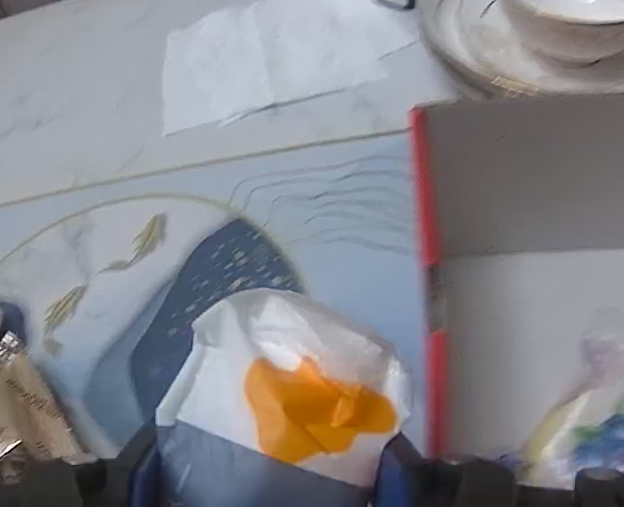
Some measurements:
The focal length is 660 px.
> between the bowl located at [581, 2] and the gold foil packet located at [2, 416] which is further from camera
A) the gold foil packet
B) the bowl
B
> Now find how far the soft white-and-blue pack located at [278, 443] is from the bowl located at [581, 2].
A) 55.5cm
B) 26.8cm
C) 18.6cm
D) 38.5cm
D
> Tell me the distance from the viewpoint to the desk located at [2, 113].
A) 23.3cm
B) 52.9cm
C) 35.1cm
D) 79.8cm
B
> is the surface at [601, 108] further away than 50cm from cam
A) Yes
B) No
B
> What depth does the camera see the soft white-and-blue pack located at [278, 443] at?
A) 11.3cm
B) 20.7cm
C) 6.1cm
A
> how far apart the gold foil packet located at [2, 416] and the surface at [175, 175]
A) 47.8cm
B) 73.7cm
C) 31.0cm
D) 20.1cm
D
> For this image, is the camera closer to the surface at [175, 175] or not, when compared with the surface at [288, 397]?
A) No
B) Yes
A
> What depth would a depth sensor at the camera report for the surface at [321, 468]?
A) 11.3cm
B) 5.6cm
C) 46.4cm
D) 22.9cm
A
